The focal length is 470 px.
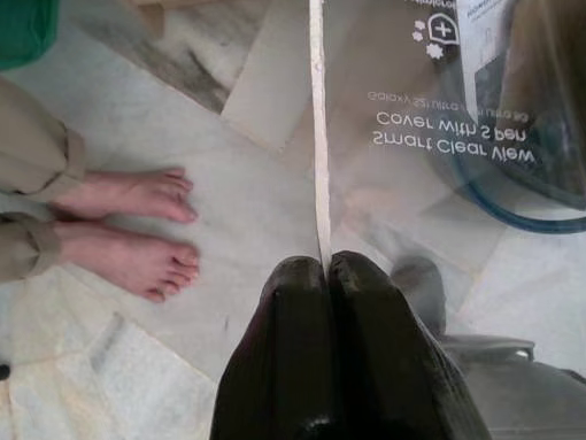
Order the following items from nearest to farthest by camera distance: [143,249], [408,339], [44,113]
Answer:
[408,339], [44,113], [143,249]

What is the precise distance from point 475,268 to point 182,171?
44.0 centimetres

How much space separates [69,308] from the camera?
710 mm

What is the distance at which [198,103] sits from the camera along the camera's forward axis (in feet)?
2.361

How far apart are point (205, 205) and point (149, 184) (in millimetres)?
85

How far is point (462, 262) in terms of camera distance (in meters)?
0.596

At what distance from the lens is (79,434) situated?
0.690 meters

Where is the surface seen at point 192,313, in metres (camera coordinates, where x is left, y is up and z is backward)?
(0.149, -0.137, -0.681)

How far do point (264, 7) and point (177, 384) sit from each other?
58.2 centimetres

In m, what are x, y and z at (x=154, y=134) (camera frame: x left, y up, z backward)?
(0.216, 0.133, -0.726)

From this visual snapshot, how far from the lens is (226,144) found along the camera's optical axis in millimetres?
704

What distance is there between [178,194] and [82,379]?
0.321 meters

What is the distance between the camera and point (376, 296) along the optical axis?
7.2 cm

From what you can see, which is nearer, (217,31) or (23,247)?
(23,247)

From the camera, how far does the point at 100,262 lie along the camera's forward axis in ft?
2.162

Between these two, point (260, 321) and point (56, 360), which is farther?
point (56, 360)

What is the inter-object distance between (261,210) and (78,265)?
278 millimetres

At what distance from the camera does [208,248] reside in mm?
689

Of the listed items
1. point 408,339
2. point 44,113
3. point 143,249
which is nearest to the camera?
point 408,339

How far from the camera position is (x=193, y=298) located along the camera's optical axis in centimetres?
68.3

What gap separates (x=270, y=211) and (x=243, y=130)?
0.132m

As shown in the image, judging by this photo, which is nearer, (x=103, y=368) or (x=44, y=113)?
(x=44, y=113)

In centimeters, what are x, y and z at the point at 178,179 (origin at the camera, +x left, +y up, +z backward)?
(17.1, 6.0, -69.5)
